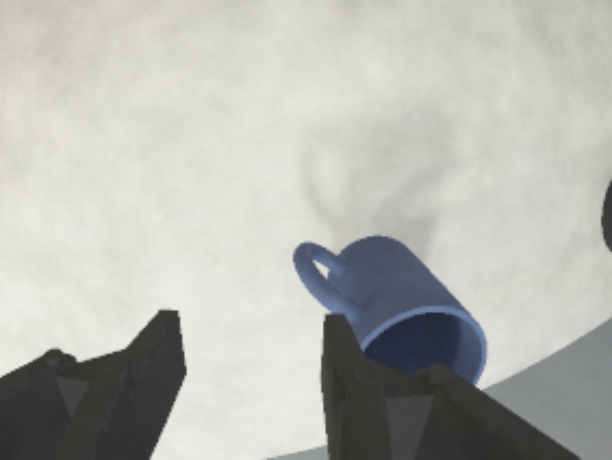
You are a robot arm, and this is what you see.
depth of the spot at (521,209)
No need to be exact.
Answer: 25 cm.
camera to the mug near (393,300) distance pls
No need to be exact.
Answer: 16 cm.
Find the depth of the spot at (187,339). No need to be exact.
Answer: 27 cm.
